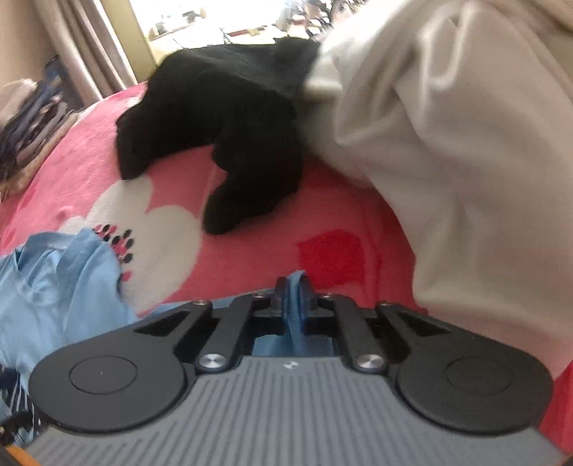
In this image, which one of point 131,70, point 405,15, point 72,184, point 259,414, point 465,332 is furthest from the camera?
point 131,70

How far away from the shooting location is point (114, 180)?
26.1 centimetres

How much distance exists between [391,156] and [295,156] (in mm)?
70

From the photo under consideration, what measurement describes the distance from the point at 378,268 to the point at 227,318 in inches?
4.09

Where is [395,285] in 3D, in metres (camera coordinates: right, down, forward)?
(0.059, 0.035, 0.143)

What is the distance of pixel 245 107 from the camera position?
17.1cm

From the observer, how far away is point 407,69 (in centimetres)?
10.7

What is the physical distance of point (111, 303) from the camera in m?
0.15

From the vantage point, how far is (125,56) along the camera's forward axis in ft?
3.85

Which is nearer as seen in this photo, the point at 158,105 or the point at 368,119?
the point at 368,119

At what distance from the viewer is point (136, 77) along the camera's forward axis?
133.1 centimetres

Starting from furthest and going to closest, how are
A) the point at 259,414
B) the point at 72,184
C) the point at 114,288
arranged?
1. the point at 72,184
2. the point at 114,288
3. the point at 259,414

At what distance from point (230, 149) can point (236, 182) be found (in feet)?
0.08

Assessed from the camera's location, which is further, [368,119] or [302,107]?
[302,107]

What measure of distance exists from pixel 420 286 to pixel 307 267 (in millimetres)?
70

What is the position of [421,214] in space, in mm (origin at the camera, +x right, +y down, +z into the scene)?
(66, -5, 125)

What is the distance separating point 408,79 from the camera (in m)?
0.11

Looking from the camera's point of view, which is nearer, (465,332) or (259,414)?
(259,414)

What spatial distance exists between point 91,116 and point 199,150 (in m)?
0.46

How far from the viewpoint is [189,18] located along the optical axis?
1.40 metres

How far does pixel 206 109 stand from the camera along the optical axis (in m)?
0.20

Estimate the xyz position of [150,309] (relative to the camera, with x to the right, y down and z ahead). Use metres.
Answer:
(-0.097, 0.058, 0.157)

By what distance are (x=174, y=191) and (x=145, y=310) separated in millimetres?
113
